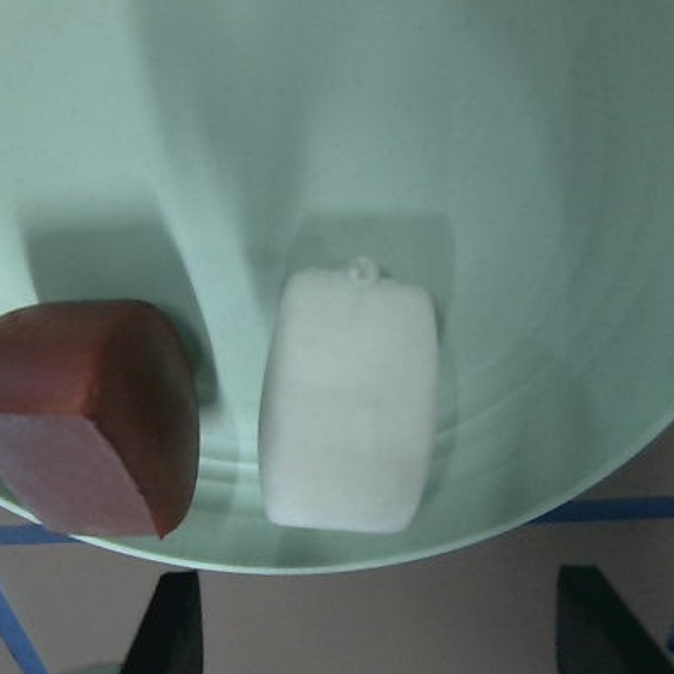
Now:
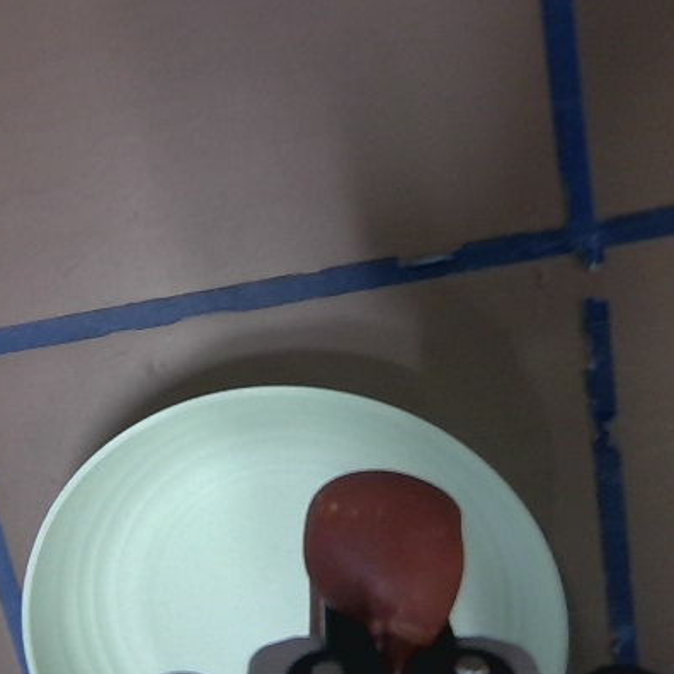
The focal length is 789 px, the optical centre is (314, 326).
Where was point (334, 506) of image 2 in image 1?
moved
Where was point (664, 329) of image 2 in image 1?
out of view
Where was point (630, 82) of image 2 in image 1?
out of view
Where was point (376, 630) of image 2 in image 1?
on the gripper
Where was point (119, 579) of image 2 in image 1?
out of view
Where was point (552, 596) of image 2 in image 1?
out of view
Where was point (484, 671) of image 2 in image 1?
on the gripper
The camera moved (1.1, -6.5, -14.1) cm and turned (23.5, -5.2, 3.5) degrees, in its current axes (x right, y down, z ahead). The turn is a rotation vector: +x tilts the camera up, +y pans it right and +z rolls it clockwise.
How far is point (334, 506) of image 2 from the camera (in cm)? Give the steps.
Match in image 1: it moved, so can't triangulate
Depth: about 14.0 cm
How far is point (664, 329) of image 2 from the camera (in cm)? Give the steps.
Match in image 1: out of view, so can't triangulate
Depth: about 27.3 cm
